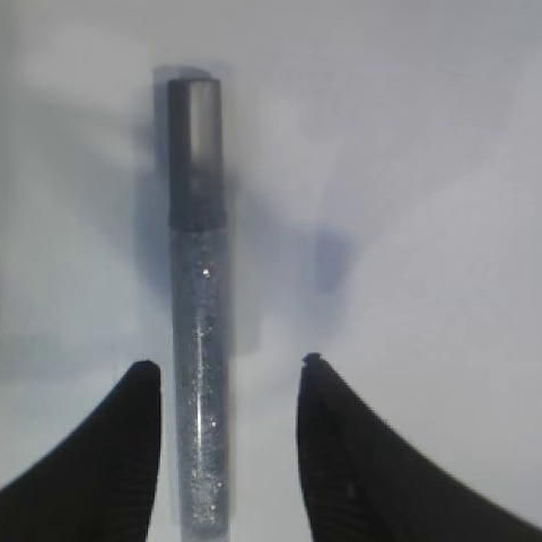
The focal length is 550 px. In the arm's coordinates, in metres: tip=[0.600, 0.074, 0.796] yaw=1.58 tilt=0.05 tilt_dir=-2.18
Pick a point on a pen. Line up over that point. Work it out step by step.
Pen: pixel (199, 340)
Going straight down, the gripper lands at: (231, 354)
Gap right in the image ≈ -0.008 m
Gap up in the image ≈ 0.005 m
Image right, in the arm's axes = (cos(yaw), sin(yaw)) = (cos(1.58), sin(1.58)) = (-0.009, 1.000)
Image up, in the arm's axes = (-sin(yaw), cos(yaw)) = (-1.000, -0.009)
Move = gap right × image right + gap up × image up = -0.008 × (-0.009, 1.000) + 0.005 × (-1.000, -0.009) = (-0.005, -0.008) m
New position = tip + move = (0.600, 0.074) + (-0.005, -0.008) = (0.595, 0.066) m
Length of the move = √((-0.005)² + (-0.008)²) = 0.009 m
Already lined up (within 0.02 m)? 0.009 < 0.02, so yes
